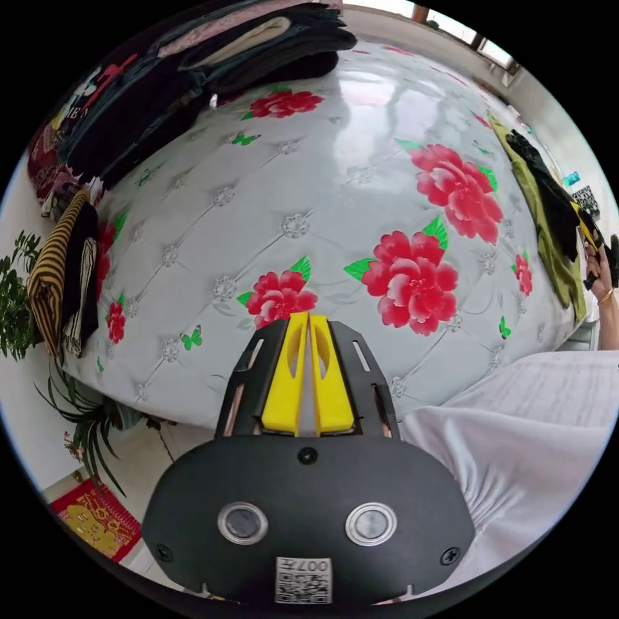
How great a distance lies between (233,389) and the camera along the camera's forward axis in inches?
2.75

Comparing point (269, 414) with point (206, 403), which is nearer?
point (269, 414)

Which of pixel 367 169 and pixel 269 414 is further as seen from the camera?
pixel 367 169

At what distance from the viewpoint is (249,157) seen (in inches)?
7.25

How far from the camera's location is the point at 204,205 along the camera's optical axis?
7.35 inches

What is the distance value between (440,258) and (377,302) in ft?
0.318

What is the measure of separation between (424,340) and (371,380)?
132 mm

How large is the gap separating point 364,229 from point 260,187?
0.438 feet

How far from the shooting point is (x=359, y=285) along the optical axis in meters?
0.176

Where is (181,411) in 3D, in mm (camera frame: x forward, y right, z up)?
(183, -171, -129)

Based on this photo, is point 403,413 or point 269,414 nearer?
point 269,414

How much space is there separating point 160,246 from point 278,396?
262 mm

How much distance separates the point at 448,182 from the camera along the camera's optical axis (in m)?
0.170

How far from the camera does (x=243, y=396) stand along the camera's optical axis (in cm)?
6.7

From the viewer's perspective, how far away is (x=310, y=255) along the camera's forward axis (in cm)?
18.0

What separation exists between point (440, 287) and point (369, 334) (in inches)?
3.91

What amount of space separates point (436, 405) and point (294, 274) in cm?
22.0

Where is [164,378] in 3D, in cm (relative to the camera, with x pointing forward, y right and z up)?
(18.2, -19.0, -8.4)

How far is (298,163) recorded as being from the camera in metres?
0.181

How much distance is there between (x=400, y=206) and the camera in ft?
0.572

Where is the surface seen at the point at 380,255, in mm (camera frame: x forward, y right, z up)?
(175, 72, 61)
